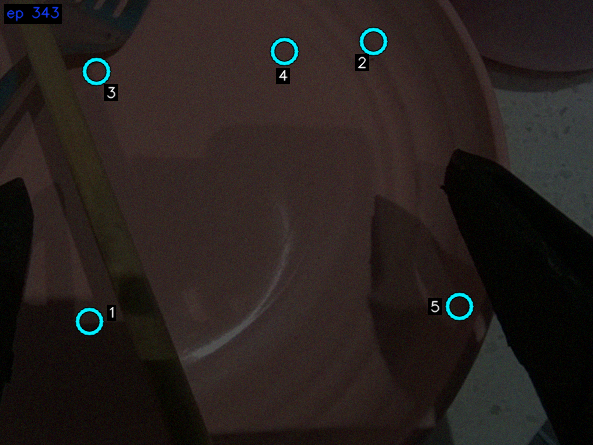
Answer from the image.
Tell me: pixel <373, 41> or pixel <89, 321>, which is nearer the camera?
pixel <89, 321>

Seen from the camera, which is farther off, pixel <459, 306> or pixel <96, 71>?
pixel <96, 71>

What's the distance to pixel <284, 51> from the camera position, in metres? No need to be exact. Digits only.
0.17

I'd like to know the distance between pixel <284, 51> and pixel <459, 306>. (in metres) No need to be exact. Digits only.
0.09

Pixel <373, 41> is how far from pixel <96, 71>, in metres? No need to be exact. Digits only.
0.08

